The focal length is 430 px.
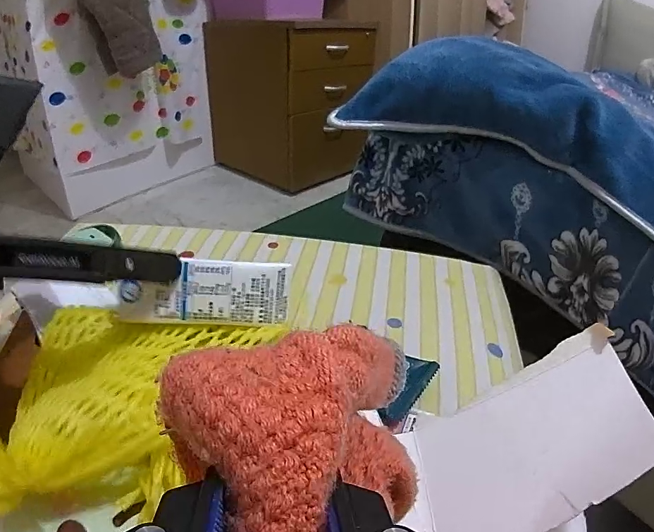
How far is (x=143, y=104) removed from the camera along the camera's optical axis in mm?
1346

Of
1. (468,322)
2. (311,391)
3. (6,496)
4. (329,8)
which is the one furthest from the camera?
(329,8)

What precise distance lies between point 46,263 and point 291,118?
1266mm

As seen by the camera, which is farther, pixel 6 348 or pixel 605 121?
pixel 605 121

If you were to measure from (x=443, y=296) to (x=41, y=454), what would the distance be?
1.030 ft

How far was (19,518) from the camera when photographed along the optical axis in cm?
15.4

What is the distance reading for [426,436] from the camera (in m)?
0.219

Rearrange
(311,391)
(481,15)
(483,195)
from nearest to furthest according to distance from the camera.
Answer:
(311,391) → (483,195) → (481,15)

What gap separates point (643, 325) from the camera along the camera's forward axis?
381 mm

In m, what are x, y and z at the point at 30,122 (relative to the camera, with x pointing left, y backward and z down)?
(1.062, -1.292, -0.598)

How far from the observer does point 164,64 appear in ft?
4.402

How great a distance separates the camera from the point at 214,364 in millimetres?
115

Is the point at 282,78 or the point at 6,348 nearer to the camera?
the point at 6,348

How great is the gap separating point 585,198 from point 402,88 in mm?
221

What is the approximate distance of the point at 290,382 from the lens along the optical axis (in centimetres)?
11.2

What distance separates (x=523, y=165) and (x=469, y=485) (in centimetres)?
35.4

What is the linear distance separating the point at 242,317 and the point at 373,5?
1485mm

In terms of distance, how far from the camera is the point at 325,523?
0.283 ft

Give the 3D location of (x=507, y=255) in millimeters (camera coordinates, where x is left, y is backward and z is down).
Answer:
(-215, -490, -20)

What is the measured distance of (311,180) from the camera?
60.08 inches

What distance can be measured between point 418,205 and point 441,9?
1.275 metres

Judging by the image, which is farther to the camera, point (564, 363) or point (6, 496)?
point (564, 363)

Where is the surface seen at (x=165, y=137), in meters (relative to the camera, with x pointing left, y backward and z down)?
(0.570, -1.481, -0.491)
